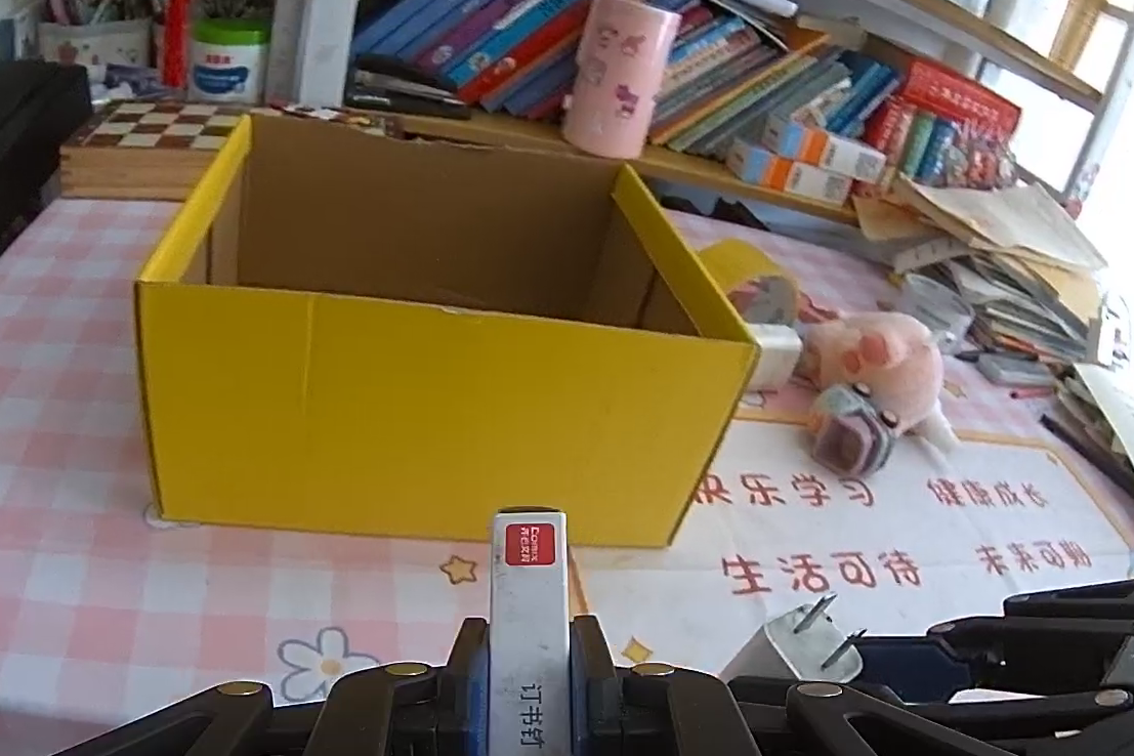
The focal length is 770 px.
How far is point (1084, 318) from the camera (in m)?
0.675
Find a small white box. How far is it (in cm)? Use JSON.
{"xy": [532, 753], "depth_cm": 10.9}
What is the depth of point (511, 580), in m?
0.130
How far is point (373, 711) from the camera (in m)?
0.086
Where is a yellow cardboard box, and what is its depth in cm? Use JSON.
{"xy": [383, 337], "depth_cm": 26.3}
